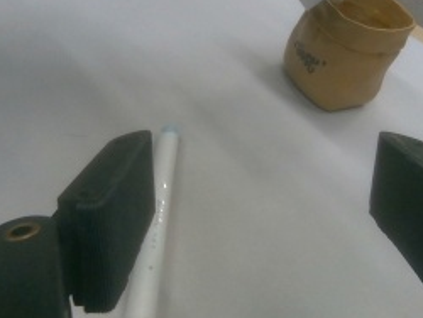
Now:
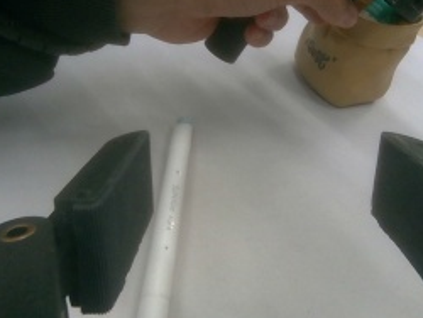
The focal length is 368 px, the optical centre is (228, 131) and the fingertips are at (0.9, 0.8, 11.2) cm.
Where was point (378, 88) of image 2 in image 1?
[367, 92]
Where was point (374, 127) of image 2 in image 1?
[365, 131]
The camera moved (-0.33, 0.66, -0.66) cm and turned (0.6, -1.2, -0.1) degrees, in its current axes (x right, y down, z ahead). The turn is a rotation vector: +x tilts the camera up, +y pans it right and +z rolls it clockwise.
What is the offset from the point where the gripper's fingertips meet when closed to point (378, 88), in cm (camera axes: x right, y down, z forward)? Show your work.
In image 1: (367, 92)
Lens distortion: small
Corrected for the turn = (367, 92) rotated by (-0.6, 1.2, 0.1) degrees = (376, 96)
Parallax in y = 96 - 88 = 8 px, too small to triangulate
Depth by eye ≈ 29.0 cm
Right of the camera = (x - centre x) * depth / focal length = (378 - 228) * 29.0 / 368 = 11.8 cm
Down from the camera = (y - centre y) * depth / focal length = (88 - 131) * 29.0 / 368 = -3.4 cm
Offset = (right, down, depth) - fingertips = (11.8, -3.4, 29.0) - (0.9, 0.8, 11.2) = (10.9, -4.2, 17.8) cm
Between the fingers? no
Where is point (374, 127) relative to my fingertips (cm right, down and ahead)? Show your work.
In image 1: (365, 131)
Lens distortion: small
Corrected for the turn = (365, 131) rotated by (-0.6, 1.2, 0.1) degrees = (374, 135)
Parallax in y = 135 - 127 = 8 px, too small to triangulate
Depth by eye ≈ 29.1 cm
Right of the camera = (x - centre x) * depth / focal length = (374 - 228) * 29.1 / 368 = 11.5 cm
Down from the camera = (y - centre y) * depth / focal length = (127 - 131) * 29.1 / 368 = -0.3 cm
Offset = (right, down, depth) - fingertips = (11.5, -0.3, 29.1) - (0.9, 0.8, 11.2) = (10.6, -1.1, 17.9) cm
Between the fingers? no
